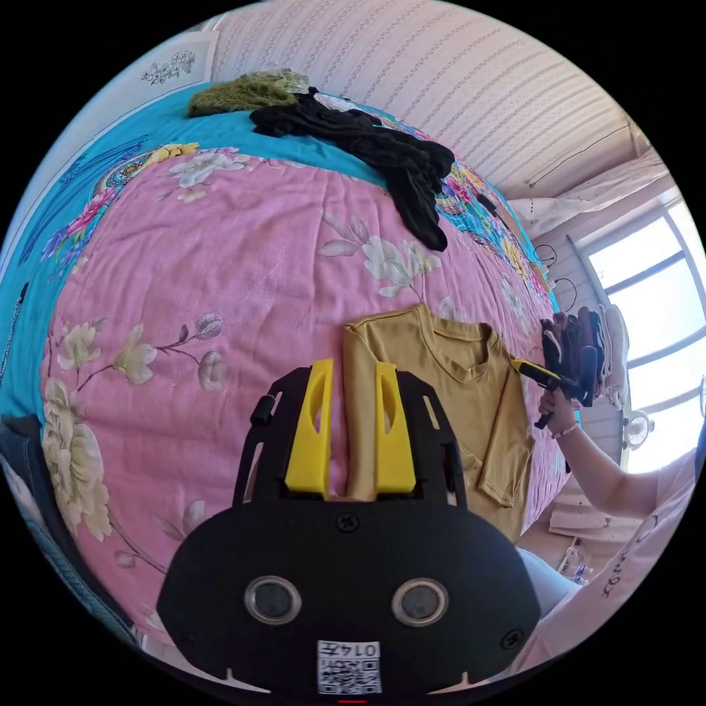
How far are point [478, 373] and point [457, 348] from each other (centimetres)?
Approximately 6.3 cm.
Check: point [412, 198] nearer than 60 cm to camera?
Yes.
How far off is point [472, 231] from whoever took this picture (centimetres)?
Approximately 47.4 cm.
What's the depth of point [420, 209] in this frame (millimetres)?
Approximately 309 mm.
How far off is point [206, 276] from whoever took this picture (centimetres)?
Approximately 15.9 cm.
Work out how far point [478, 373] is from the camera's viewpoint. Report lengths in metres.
Approximately 0.306 m.
